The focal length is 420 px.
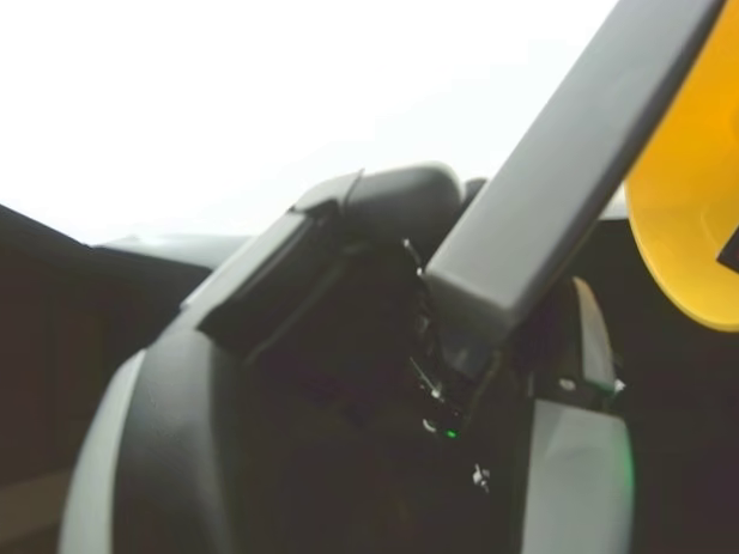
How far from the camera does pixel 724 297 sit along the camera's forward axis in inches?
9.45

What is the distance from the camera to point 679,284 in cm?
27.3

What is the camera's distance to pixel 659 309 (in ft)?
1.339

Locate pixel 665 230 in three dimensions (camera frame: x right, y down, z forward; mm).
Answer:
(224, -37, 303)

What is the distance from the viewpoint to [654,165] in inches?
12.24

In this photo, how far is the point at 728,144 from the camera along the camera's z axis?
0.295 m

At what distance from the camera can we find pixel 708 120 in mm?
295

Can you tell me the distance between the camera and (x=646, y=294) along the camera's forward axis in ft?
1.351

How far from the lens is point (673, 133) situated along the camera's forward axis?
0.999 feet

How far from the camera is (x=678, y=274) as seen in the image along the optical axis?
0.915 ft
